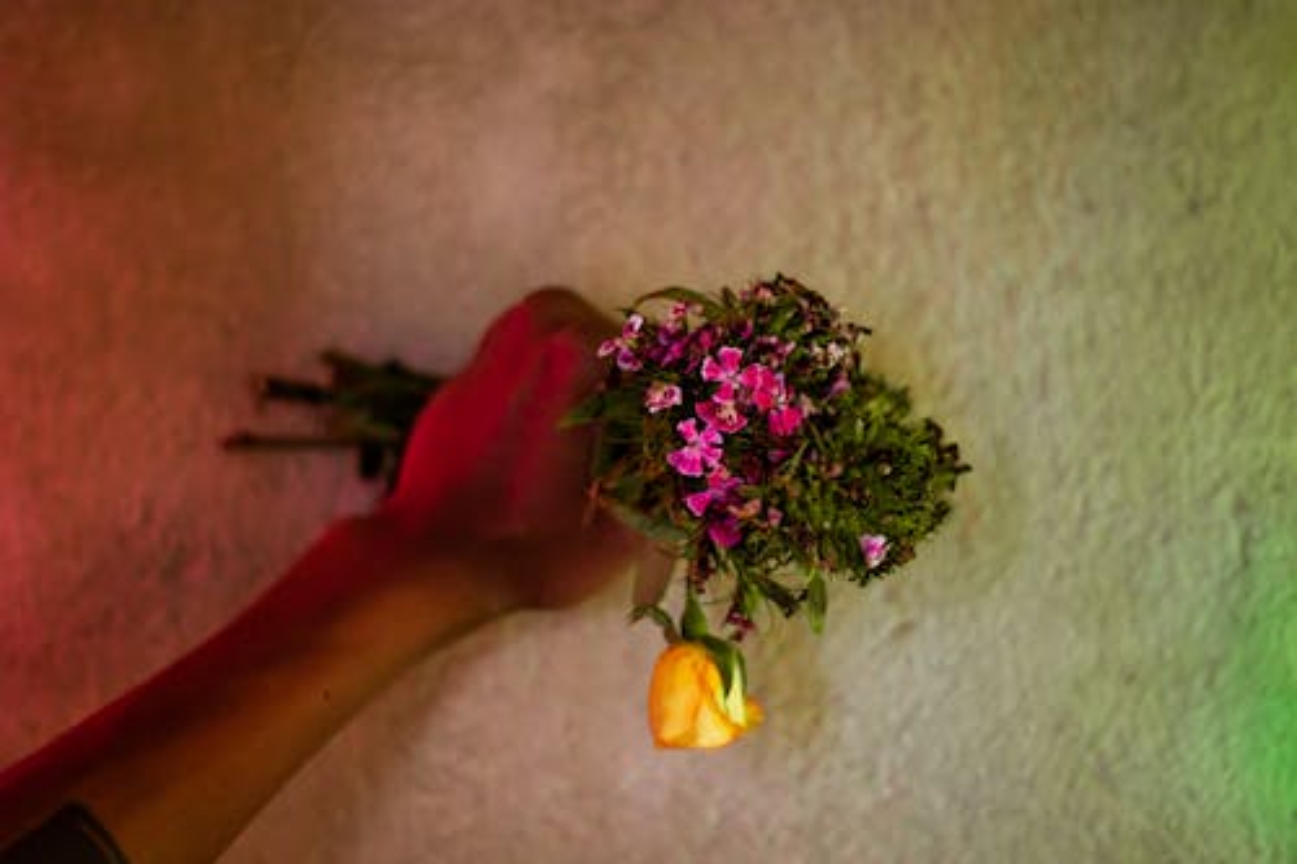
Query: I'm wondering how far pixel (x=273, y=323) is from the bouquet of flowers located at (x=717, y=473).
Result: 30.9 centimeters
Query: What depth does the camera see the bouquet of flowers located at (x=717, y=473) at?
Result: 55.6 centimeters
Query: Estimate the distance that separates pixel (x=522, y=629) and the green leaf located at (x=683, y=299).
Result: 26.1 centimeters
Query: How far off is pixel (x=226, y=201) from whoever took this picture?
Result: 78.9 centimeters
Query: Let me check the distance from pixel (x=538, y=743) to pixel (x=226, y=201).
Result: 27.4 centimeters
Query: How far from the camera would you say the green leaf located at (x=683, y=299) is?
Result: 59.9 centimeters
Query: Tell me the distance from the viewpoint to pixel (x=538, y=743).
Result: 81.8 centimeters
